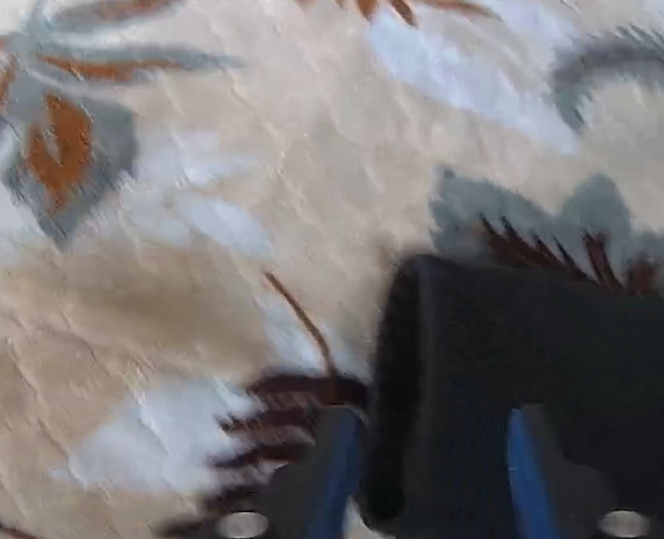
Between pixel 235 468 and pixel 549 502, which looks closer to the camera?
pixel 549 502

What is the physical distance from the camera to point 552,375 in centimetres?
18.3

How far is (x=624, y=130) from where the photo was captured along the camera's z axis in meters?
0.27

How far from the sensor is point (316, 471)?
0.298 ft

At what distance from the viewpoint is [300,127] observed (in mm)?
222

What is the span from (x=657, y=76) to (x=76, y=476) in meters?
0.38

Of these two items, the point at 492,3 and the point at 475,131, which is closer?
the point at 475,131

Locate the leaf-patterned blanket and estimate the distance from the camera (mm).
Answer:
(121, 249), 188 mm

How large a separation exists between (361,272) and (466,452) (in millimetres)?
80

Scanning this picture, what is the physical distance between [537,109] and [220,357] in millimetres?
196

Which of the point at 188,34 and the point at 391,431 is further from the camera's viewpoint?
the point at 188,34

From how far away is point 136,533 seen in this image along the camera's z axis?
16.2 cm

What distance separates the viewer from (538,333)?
0.19 metres

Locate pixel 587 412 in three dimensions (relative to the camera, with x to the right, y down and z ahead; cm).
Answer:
(9.3, 5.3, 18.2)

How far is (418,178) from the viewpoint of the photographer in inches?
9.07

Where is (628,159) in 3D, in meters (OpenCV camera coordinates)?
(0.160, -0.062, 0.266)

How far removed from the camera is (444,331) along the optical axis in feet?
0.58

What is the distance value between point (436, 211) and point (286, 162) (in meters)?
0.07
